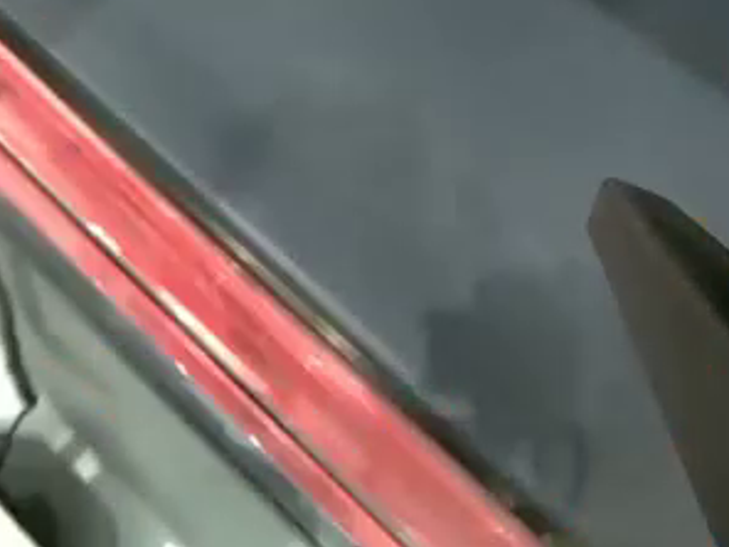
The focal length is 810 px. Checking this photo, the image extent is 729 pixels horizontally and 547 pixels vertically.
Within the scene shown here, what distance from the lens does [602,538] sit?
9.63 inches

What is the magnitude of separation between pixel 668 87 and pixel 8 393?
3.585ft

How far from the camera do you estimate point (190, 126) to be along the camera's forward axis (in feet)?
0.877

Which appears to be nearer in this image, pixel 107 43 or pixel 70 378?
pixel 107 43

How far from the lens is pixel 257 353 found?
0.268 metres

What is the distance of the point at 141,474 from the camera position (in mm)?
1108

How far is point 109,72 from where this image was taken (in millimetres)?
269

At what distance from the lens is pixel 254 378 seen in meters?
0.277

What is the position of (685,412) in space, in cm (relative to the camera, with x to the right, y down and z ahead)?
(3.9, 1.7, 10.9)

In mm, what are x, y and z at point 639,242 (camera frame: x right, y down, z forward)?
(37, -4, 119)

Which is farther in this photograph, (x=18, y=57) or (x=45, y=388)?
(x=45, y=388)

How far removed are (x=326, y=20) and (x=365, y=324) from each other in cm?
11.1

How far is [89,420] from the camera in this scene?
112.9cm

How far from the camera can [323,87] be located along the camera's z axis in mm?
277

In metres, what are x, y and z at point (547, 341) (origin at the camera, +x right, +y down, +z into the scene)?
(0.054, 0.020, 0.260)

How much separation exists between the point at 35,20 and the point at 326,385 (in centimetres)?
16.5

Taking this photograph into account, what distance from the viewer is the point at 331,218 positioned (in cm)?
26.4

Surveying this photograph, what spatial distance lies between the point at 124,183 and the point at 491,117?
4.96 inches

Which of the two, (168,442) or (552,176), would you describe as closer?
(552,176)

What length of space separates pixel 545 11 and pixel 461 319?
11.7 centimetres

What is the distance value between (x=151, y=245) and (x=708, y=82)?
0.646 ft
